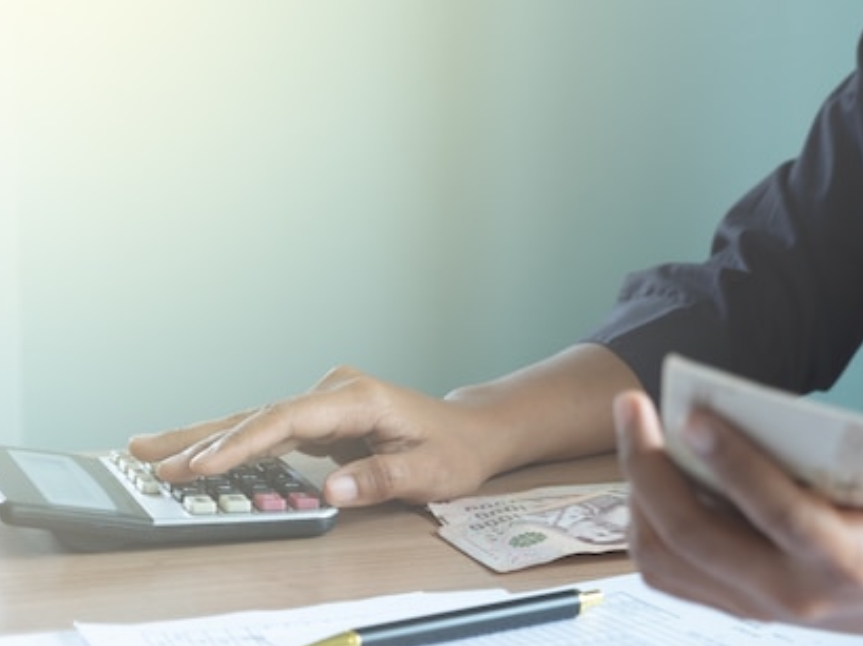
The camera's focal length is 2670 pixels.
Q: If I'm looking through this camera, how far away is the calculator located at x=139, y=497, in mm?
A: About 1328 millimeters from the camera.
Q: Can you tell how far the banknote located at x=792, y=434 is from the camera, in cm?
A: 91.0 centimeters or so.
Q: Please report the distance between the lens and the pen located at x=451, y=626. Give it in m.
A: Around 1.143 meters.
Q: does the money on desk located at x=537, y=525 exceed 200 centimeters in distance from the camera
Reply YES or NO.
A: NO.
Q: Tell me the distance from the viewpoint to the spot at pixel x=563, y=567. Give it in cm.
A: Approximately 127.7 centimeters.
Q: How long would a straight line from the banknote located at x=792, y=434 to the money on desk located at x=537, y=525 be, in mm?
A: I'd say 443 millimeters.
